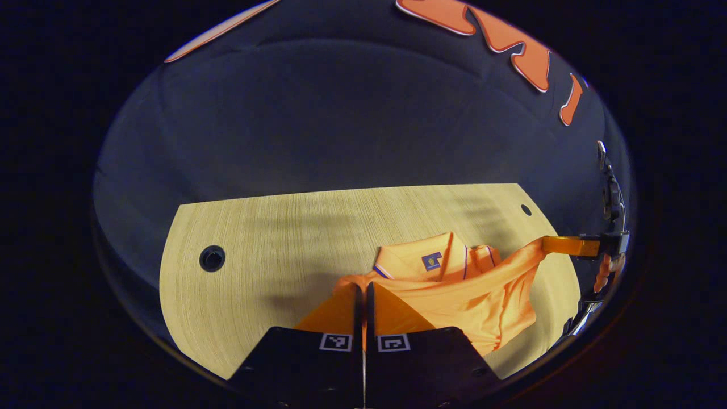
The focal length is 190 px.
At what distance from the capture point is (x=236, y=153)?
22.0cm

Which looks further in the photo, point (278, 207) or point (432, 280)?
point (278, 207)

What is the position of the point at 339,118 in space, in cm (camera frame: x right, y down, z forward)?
(-3.2, -13.8, 21.8)

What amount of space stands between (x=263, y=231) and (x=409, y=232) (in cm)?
25.4

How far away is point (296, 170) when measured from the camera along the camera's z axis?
0.284 meters

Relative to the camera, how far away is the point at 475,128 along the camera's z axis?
265mm

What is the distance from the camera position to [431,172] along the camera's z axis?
1.180 ft

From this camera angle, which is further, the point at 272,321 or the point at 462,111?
the point at 462,111

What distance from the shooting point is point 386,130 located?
25.0 centimetres

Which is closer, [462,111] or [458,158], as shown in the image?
[462,111]

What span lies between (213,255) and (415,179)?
0.434m

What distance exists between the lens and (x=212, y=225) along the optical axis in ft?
0.844

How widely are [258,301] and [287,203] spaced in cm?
20.3

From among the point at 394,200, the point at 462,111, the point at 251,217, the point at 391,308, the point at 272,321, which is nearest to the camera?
the point at 391,308

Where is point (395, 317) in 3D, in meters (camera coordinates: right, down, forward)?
(0.019, 0.075, 0.090)

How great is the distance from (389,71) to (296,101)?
0.125m

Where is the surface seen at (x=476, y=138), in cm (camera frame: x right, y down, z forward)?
(22.7, -15.7, 28.9)

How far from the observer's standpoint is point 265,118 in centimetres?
18.8

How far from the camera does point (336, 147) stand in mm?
263

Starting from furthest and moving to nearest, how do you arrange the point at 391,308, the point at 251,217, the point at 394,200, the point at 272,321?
the point at 394,200, the point at 251,217, the point at 272,321, the point at 391,308

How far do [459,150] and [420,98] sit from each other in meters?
0.162

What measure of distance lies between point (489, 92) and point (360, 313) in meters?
0.381

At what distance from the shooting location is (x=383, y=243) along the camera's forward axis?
293 mm
